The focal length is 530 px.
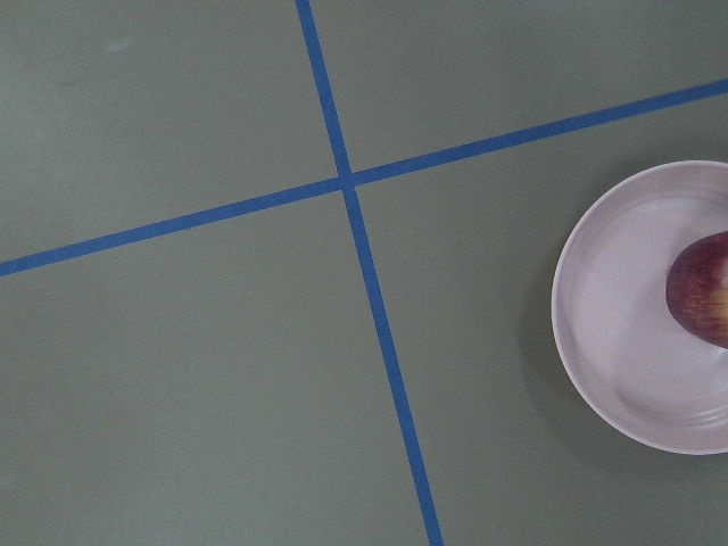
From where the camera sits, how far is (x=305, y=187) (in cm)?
39.1

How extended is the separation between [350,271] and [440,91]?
148mm

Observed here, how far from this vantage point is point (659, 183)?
0.364m

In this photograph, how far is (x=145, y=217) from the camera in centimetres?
39.2

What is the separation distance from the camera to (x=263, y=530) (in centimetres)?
38.6

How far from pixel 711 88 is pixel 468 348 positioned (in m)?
0.261

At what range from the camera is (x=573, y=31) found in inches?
15.24

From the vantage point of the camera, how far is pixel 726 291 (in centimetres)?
31.2

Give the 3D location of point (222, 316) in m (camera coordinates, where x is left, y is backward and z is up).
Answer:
(0.104, -0.389, -0.031)

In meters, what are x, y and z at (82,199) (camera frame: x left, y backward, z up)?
(0.210, -0.394, 0.056)

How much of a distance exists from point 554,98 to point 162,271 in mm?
316

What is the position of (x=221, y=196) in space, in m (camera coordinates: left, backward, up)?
(0.106, -0.391, 0.059)

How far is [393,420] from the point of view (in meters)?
0.385

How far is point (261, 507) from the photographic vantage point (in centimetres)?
38.7

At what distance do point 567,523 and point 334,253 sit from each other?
0.259 meters

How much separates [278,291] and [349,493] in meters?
0.156

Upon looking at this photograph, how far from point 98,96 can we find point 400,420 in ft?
1.083

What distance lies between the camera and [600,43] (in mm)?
387
